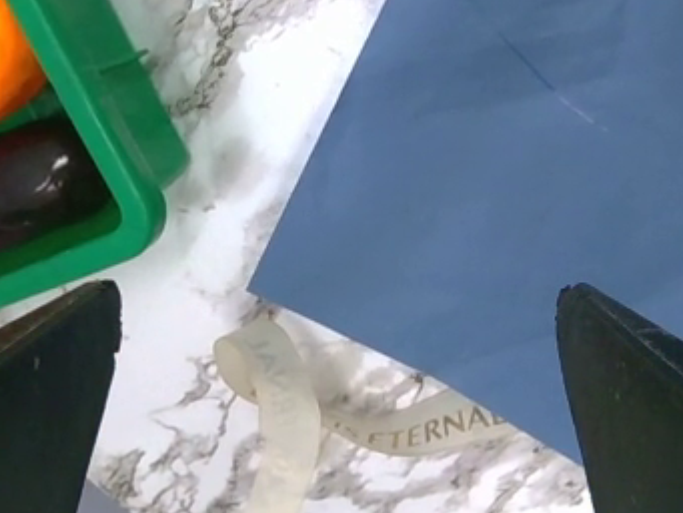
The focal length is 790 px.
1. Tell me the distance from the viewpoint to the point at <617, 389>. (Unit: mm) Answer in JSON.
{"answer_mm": 115}
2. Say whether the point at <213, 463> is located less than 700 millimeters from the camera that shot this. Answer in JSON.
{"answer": true}
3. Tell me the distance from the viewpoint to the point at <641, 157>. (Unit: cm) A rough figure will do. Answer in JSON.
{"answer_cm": 27}
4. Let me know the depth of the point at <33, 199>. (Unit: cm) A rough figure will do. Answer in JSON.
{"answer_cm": 30}
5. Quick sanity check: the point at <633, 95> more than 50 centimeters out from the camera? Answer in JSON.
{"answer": false}
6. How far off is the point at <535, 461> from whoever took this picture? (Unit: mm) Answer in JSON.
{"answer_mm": 337}
